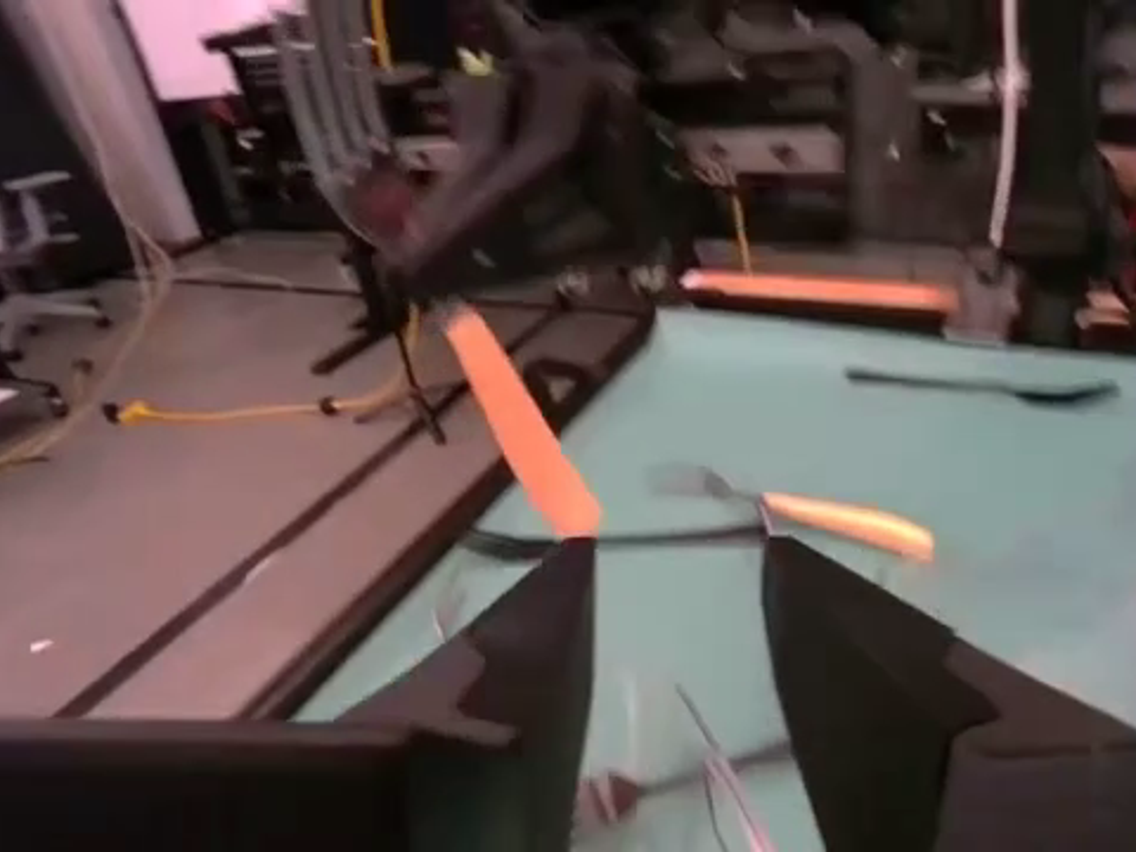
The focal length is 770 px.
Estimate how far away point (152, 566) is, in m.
1.976
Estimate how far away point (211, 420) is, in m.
2.667
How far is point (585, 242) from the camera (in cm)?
22.6
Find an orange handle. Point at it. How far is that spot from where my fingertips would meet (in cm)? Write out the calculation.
Where the fingertips would meet: pixel (677, 568), depth ≈ 11.0 cm
Orange handle: pixel (874, 528), depth ≈ 48.6 cm
Ahead = object depth - fingertip depth = 48.6 - 11.0 = 37.6 cm
Right of the fingertips ≈ 16.0 cm
Down from the fingertips ≈ 4.1 cm
Total distance = √(ahead² + right² + down²) = √(37.6² + 16.0² + 4.1²) = 41.1 cm
